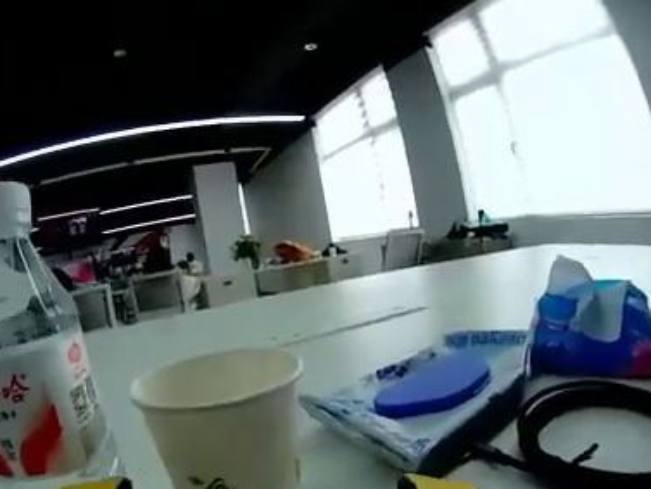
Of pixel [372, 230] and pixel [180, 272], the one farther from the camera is pixel [372, 230].
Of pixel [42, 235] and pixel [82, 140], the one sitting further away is pixel [82, 140].
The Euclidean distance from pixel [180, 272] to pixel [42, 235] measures 1.75 m.
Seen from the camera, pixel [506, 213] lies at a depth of 2.67 m.
